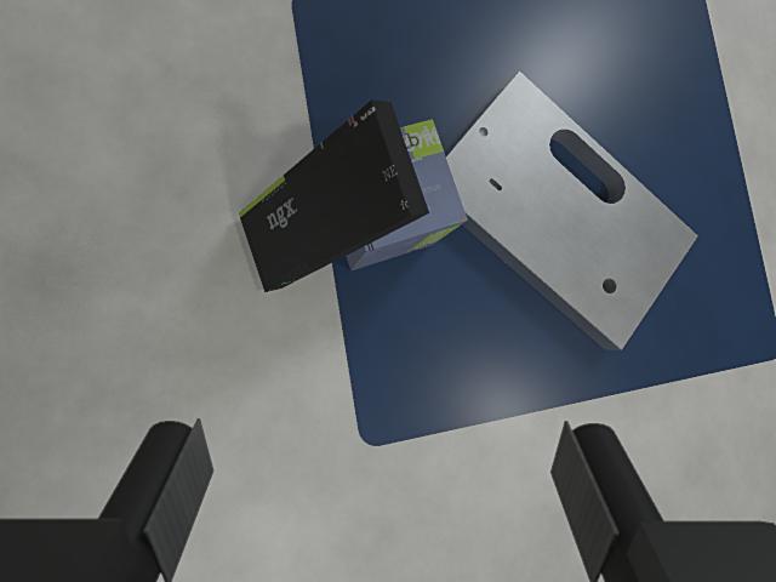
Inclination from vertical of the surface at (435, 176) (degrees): 90
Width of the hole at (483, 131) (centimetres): 0.8
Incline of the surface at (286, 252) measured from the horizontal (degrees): 57
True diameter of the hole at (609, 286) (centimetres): 1.2
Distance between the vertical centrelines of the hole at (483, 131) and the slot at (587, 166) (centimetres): 9.1
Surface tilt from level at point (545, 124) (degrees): 0
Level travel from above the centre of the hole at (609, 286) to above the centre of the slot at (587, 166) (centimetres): 9.8
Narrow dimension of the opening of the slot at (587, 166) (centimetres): 3.0
